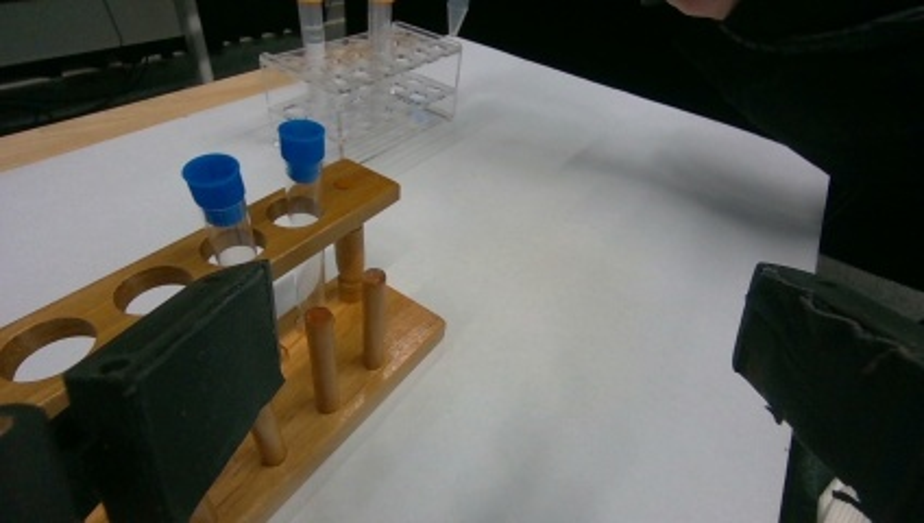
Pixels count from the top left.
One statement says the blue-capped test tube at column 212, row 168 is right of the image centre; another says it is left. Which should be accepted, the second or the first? the second
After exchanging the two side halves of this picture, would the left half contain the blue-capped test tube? no
